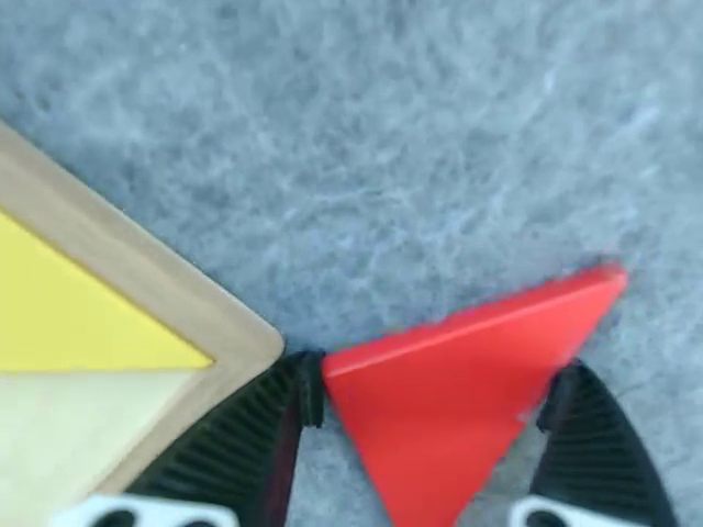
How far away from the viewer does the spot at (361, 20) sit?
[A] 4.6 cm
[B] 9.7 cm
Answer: [B] 9.7 cm
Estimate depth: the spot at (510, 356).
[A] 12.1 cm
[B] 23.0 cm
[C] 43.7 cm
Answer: [A] 12.1 cm
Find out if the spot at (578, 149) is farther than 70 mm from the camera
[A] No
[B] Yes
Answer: [B] Yes
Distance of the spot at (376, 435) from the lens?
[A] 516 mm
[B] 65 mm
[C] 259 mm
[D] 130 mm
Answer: [D] 130 mm
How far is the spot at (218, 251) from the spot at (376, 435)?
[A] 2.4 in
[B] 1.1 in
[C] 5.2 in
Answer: [A] 2.4 in
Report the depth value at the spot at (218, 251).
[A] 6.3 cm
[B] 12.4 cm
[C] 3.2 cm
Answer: [B] 12.4 cm
